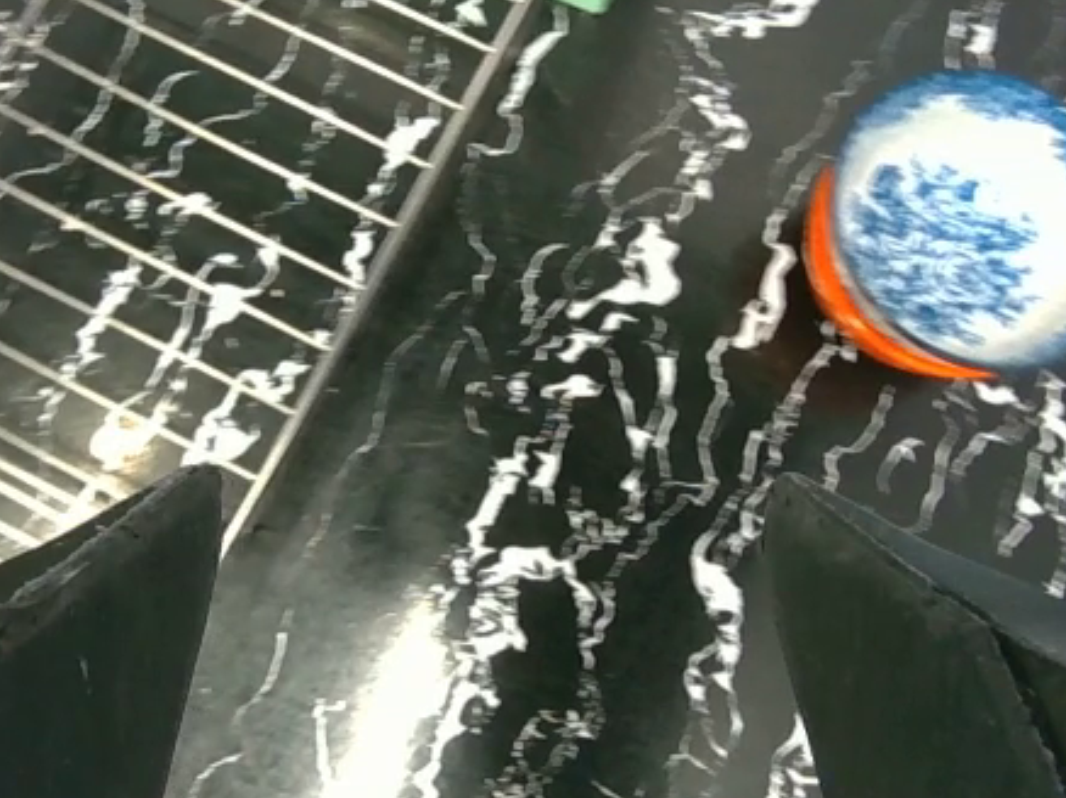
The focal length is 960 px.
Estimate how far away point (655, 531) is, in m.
0.407
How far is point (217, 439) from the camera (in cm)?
41.0
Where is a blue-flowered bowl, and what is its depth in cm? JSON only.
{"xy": [984, 212], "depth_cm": 35.9}
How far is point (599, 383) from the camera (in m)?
0.417
